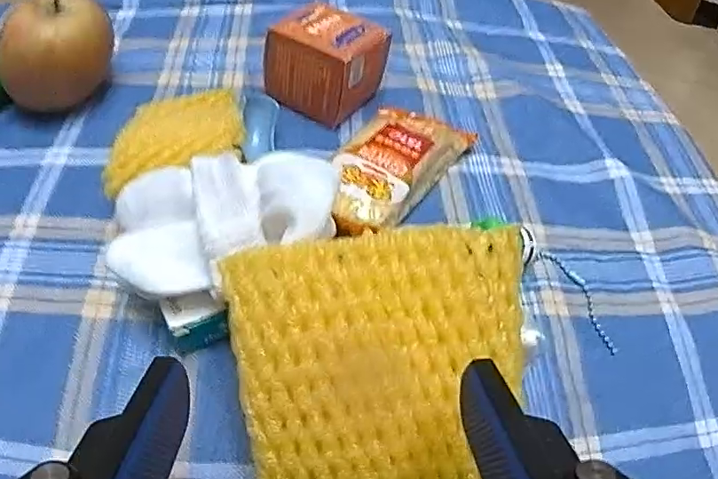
- If a robot asked for the leftmost of the orange snack packet seen at 398,169 and the white tissue picked the orange snack packet seen at 398,169, did it make a mistake?
= yes
- Which way, left or right, should the teal carton seen at 196,324 be pushed, as seen from the camera, to bring it to the middle of the picture?
= right
- Would a gripper nudging the apple straight to the image's closest side edge push it right or left?
= left
- To drag the white tissue away from the centre of the photo, which way should it be pulled, left or right?
= left
- If the white tissue and the apple were towed in a line straight toward the camera, would the apple be in front?
= no
- Suppose you skip the white tissue except when it is farther from the camera than the apple. Do you skip the white tissue?
= yes
